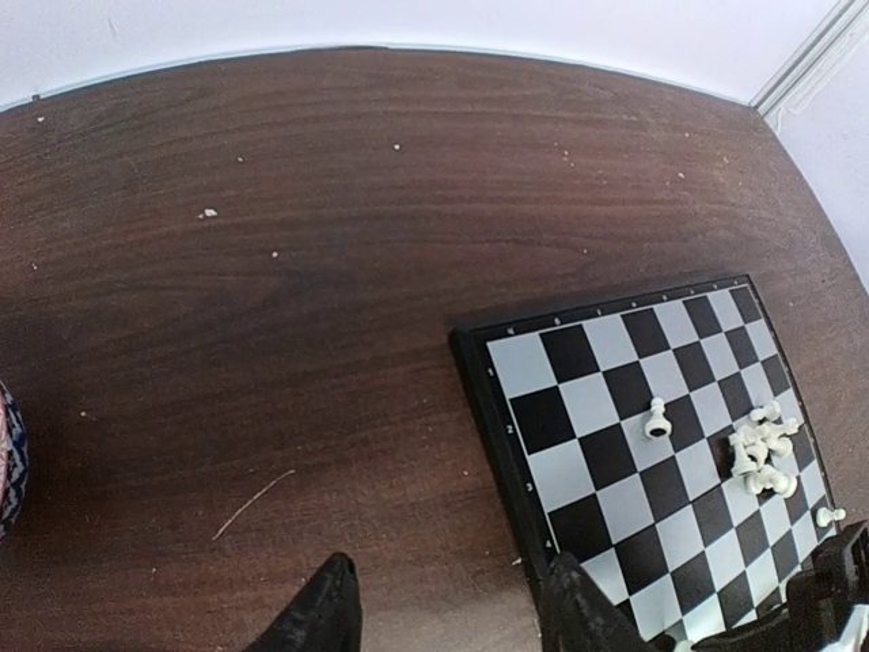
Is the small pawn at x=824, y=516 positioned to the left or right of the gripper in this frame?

Right

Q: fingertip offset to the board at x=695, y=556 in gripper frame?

Right: 0.148 m; down: 0.127 m; forward: 0.092 m

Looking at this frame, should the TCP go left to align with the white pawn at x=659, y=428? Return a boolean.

False

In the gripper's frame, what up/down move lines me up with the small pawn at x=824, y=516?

Down: 0.149 m

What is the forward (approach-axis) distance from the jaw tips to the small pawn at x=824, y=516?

0.118 m

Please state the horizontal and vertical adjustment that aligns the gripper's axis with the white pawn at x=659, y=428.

Right: 0.123 m; down: 0.064 m

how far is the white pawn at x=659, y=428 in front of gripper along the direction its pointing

0.143 m

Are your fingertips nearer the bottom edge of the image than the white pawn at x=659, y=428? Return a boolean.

True

